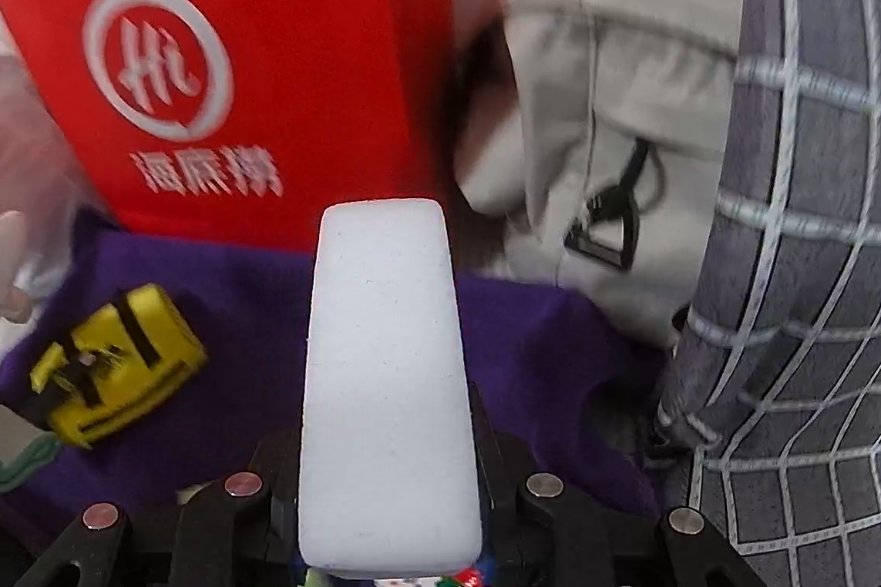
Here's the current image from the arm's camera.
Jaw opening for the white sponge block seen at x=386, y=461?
3.0 cm
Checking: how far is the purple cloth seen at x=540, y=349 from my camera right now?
20.5 cm
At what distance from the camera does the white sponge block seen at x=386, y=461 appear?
7.6 cm
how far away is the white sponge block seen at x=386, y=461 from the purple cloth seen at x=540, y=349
14.5 cm
